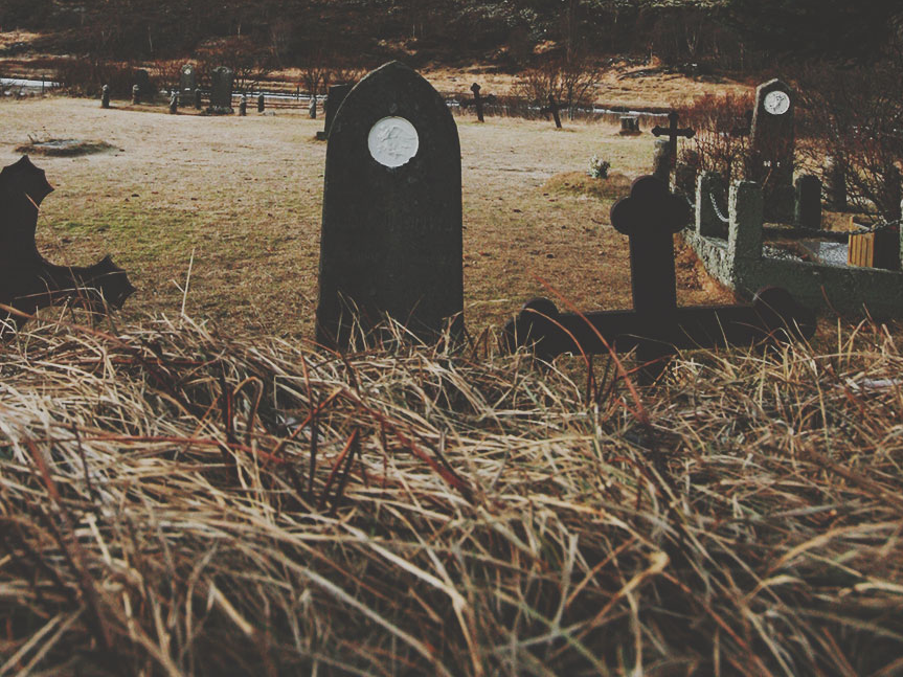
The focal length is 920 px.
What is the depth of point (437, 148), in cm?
258.1
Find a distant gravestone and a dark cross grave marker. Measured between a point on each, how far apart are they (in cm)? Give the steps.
Distant gravestone: pixel (389, 211), depth ≈ 258.0 cm
Dark cross grave marker: pixel (657, 299), depth ≈ 243.4 cm
Offset in the image plane ≈ 74.0 cm
Depth offset = 258.0 − 243.4 = 14.6 cm
Straight-line distance = √(offset in the image plane² + depth offset²) = √(74.0² + 14.6²) = 75.4 cm
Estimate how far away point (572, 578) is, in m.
1.39
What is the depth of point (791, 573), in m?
1.37
